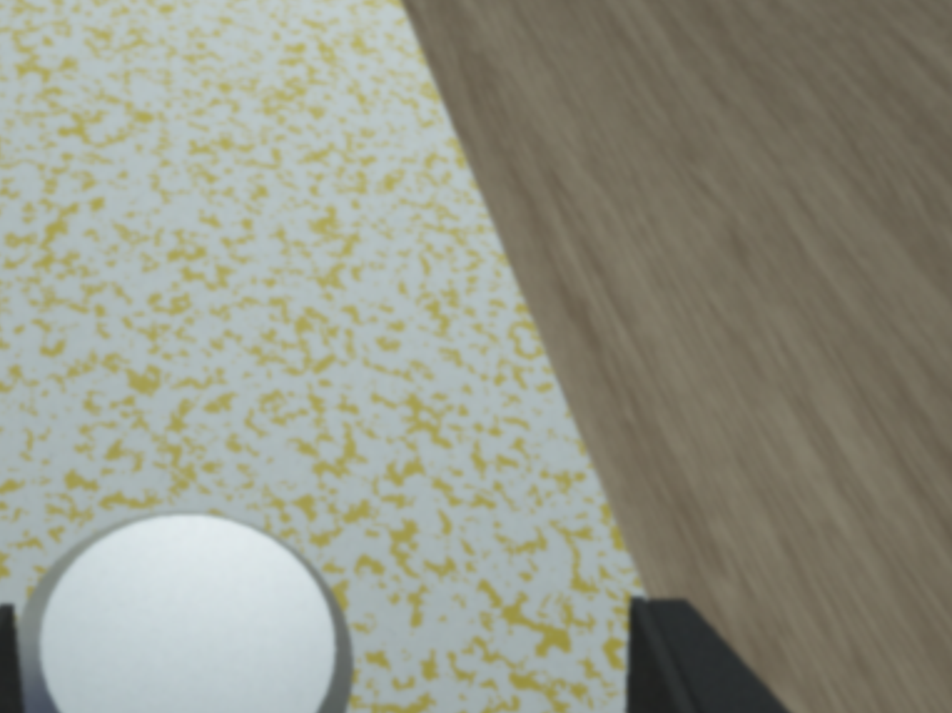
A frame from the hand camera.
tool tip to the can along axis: 1.3 cm
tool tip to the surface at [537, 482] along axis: 24.0 cm
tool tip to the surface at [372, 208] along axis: 36.1 cm
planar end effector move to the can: Left: 2.3 cm, down: 1.6 cm
